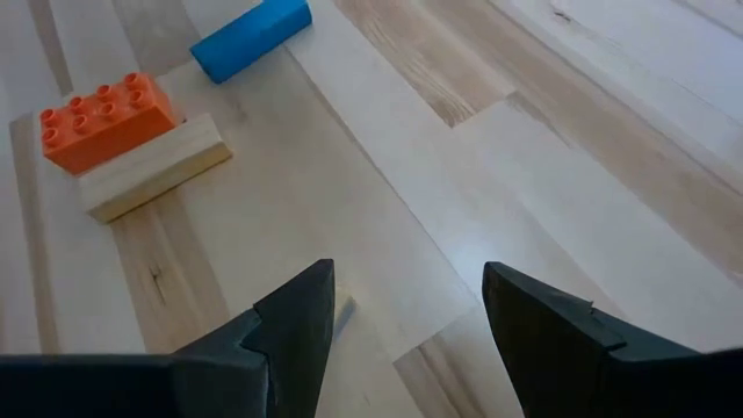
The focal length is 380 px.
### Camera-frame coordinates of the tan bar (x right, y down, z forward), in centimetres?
(-11.4, -2.2, 19.0)

